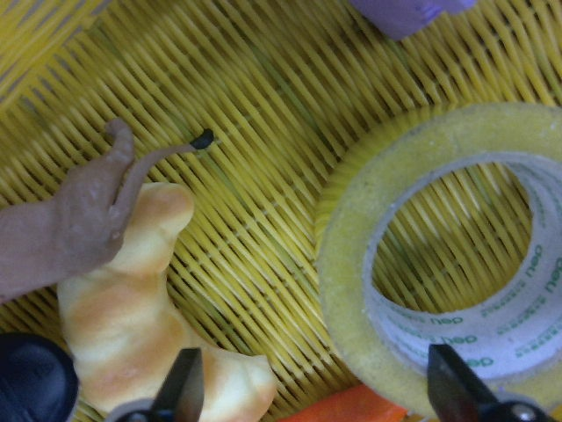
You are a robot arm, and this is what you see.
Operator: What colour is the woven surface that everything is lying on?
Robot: The woven surface is yellow.
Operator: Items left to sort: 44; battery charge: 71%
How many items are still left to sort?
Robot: There are 44 items left to sort.
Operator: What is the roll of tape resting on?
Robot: The roll of tape is resting on a yellow woven surface.
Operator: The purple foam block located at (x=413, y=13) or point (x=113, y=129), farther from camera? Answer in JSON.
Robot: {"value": "point (x=113, y=129)"}
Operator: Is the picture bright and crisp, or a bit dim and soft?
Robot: It looks a bit dim and soft, with some graininess.
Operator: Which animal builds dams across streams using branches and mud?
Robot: Beavers build dams across streams using branches and mud.
